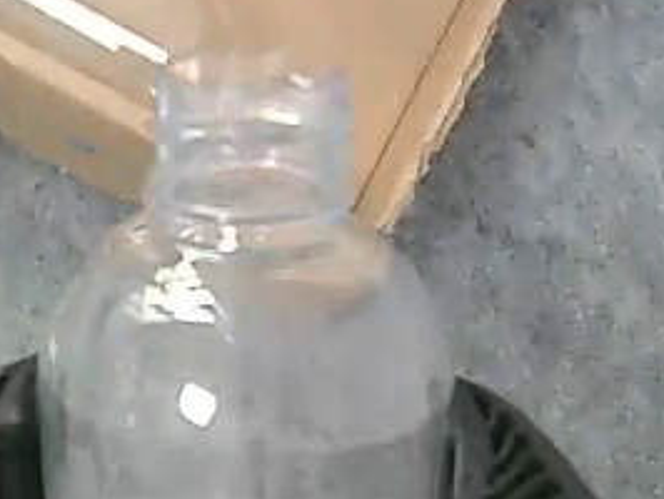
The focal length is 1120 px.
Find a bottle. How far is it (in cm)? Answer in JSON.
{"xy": [248, 368], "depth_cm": 11.7}
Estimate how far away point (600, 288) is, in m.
0.279
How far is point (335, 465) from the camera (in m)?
0.117
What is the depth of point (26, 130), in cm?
25.6
